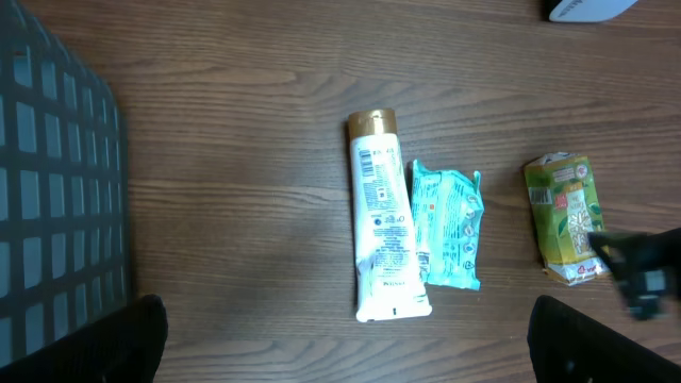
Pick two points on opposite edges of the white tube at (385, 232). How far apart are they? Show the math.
Physical size ≈ 20.7 cm
Endpoints: (373, 111), (394, 318)
Apparent size = √((394 − 373)² + (318 − 111)²) = 208 px
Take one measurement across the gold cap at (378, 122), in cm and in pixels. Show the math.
Physical size ≈ 4.6 cm
Endpoints: (349, 126), (395, 120)
Apparent size = √((395 − 349)² + (126 − 120)²) = 46 px
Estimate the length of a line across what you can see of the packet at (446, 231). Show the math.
Physical size ≈ 11.9 cm
Endpoints: (444, 285), (449, 170)
Apparent size = √((449 − 444)² + (285 − 170)²) = 115 px
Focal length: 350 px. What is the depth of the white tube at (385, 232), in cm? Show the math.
Distance = focal length × physical size / apparent size = 350 × 20.7 / 208 = 34.8 cm
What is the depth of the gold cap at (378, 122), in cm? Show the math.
Distance = focal length × physical size / apparent size = 350 × 4.6 / 46 = 35.0 cm
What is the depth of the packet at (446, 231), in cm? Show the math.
Distance = focal length × physical size / apparent size = 350 × 11.9 / 115 = 36.2 cm
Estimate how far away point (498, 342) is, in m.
0.386
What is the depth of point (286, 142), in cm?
36.4
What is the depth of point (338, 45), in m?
0.374
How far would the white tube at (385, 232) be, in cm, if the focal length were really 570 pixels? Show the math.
Distance = focal length × physical size / apparent size = 570 × 20.7 / 208 = 56.7 cm
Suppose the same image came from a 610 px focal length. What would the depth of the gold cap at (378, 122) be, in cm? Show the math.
Distance = focal length × physical size / apparent size = 610 × 4.6 / 46 = 61.0 cm
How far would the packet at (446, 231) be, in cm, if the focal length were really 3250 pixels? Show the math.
Distance = focal length × physical size / apparent size = 3250 × 11.9 / 115 = 336.3 cm
